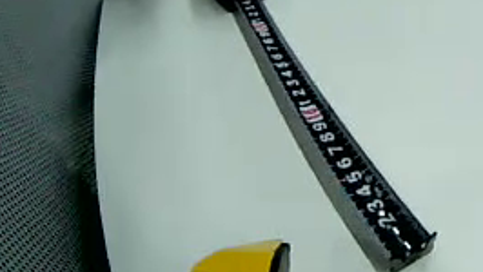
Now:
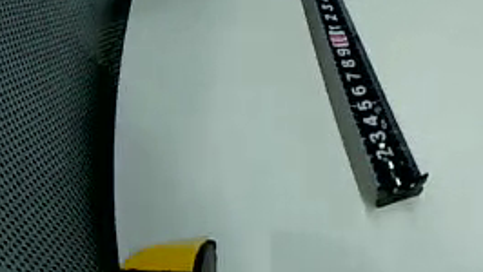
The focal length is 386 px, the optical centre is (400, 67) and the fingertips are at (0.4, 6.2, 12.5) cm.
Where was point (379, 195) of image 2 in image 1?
[392, 263]
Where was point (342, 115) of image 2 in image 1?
[333, 190]
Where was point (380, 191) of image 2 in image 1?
[392, 259]
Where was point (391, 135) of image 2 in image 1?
[388, 201]
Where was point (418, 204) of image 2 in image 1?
[430, 260]
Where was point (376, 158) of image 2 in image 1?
[379, 227]
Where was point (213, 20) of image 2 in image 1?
[180, 114]
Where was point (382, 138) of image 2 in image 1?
[380, 206]
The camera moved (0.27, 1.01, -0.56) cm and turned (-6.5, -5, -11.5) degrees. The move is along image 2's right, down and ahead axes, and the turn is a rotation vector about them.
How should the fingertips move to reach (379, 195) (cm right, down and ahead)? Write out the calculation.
Same point in image 1: (392, 263)
Lens distortion: too large to triangulate
Depth by eye: about 17.4 cm
Right of the camera: about -1.0 cm
Down from the camera: about 6.1 cm
From the fingertips = (right, down, depth) - fingertips = (-1.0, 6.1, 17.4) - (0.4, 6.2, 12.5) = (-1.4, -0.1, 4.9) cm
Between the fingers? no
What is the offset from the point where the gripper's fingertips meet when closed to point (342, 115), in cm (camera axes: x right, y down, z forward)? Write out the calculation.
Same point in image 1: (333, 190)
Lens distortion: too large to triangulate
Depth by eye: about 20.5 cm
Right of the camera = (x - centre x) * depth / focal length = (342 - 400) * 20.5 / 386 = -3.1 cm
Down from the camera = (y - centre y) * depth / focal length = (115 - 67) * 20.5 / 386 = 2.5 cm
From the fingertips = (right, down, depth) - fingertips = (-3.1, 2.5, 20.5) - (0.4, 6.2, 12.5) = (-3.5, -3.7, 8.0) cm
Between the fingers? no
